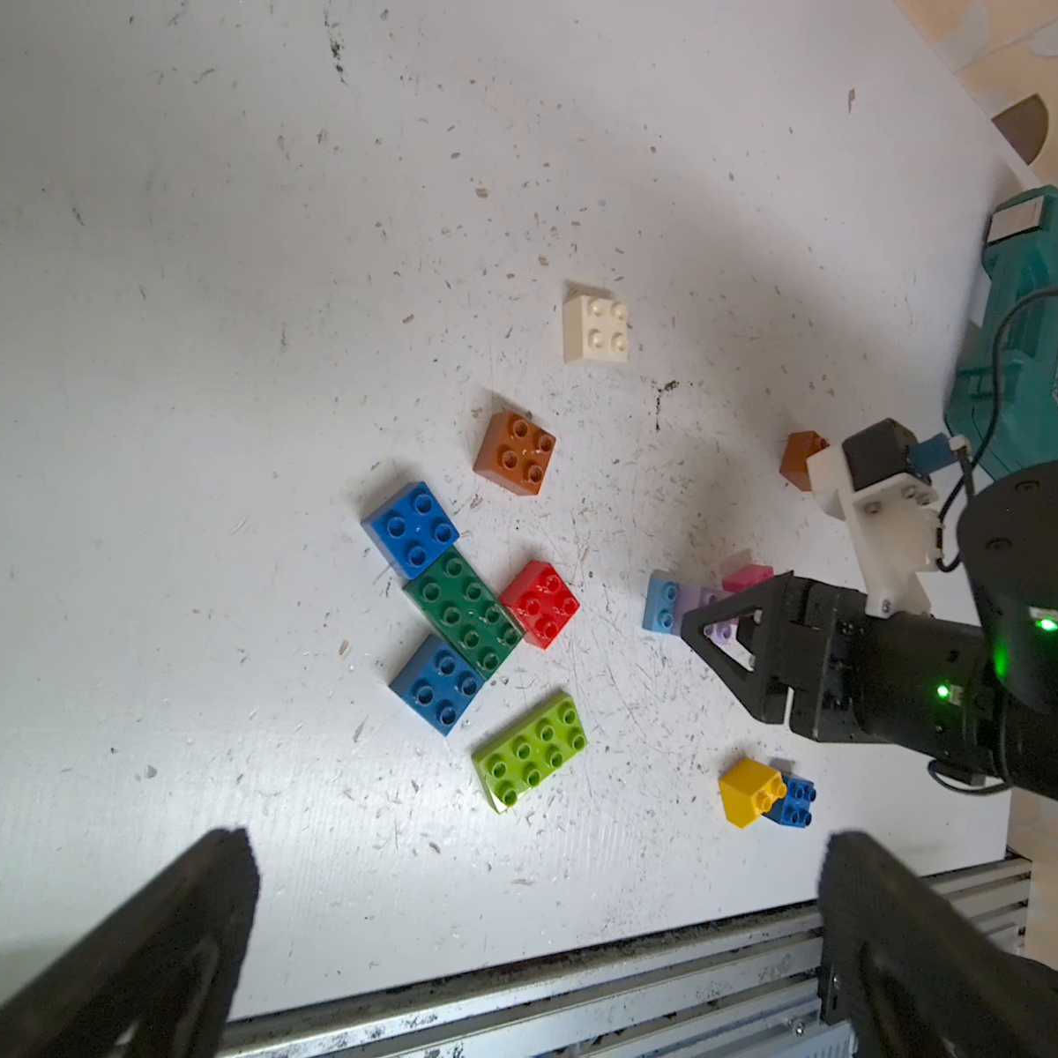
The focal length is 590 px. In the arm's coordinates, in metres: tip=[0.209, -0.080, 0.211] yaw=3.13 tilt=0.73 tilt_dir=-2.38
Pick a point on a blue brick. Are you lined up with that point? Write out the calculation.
Blue brick: at (409, 526)
Going straight down, the gripper lands at: (298, 655)
Offset right in the picture ≈ 0.043 m
Offset up in the picture ≈ 0.055 m
Picture right, in the arm's axes = (cos(yaw), sin(yaw)) = (cos(3.13), sin(3.13)) = (-1.000, 0.012)
Picture up, in the arm's axes = (-sin(yaw), cos(yaw)) = (-0.012, -1.000)
Move = offset right × picture right + offset up × picture up = 0.043 × (-1.000, 0.012) + 0.055 × (-0.012, -1.000) = (-0.044, -0.054) m
Target = tip + move = (0.209, -0.080) + (-0.044, -0.054) = (0.165, -0.134) m
Length of the move = √((-0.044)² + (-0.054)²) = 0.070 m
Lined up (within 0.02 m)? 0.070 ≥ 0.02, so no
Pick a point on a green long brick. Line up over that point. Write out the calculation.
Green long brick: at (544, 740)
Going straight down, the gripper lands at: (298, 655)
Offset right in the picture ≈ 0.123 m
Offset up in the picture ≈ -0.053 m
Picture right, in the arm's axes = (cos(yaw), sin(yaw)) = (cos(3.13), sin(3.13)) = (-1.000, 0.012)
Picture up, in the arm's axes = (-sin(yaw), cos(yaw)) = (-0.012, -1.000)
Move = offset right × picture right + offset up × picture up = 0.123 × (-1.000, 0.012) + (-0.053) × (-0.012, -1.000) = (-0.122, 0.054) m
Target = tip + move = (0.209, -0.080) + (-0.122, 0.054) = (0.087, -0.026) m
Length of the move = √((-0.122)² + 0.054²) = 0.133 m
Lined up before the move (within 0.02 m)? 0.133 ≥ 0.02, so no
